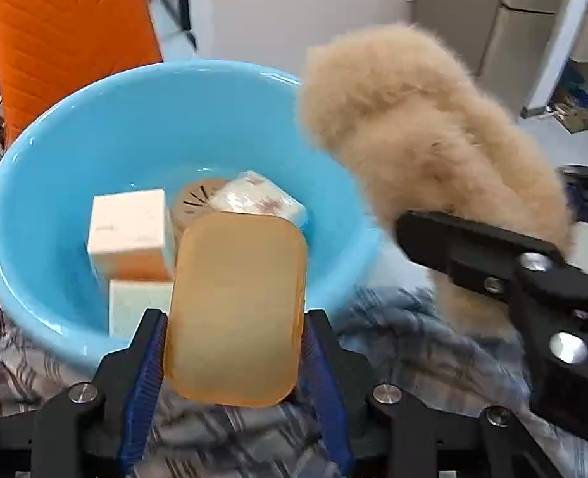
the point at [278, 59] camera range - 1.429 meters
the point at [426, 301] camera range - 0.281 meters
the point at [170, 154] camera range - 0.360 meters
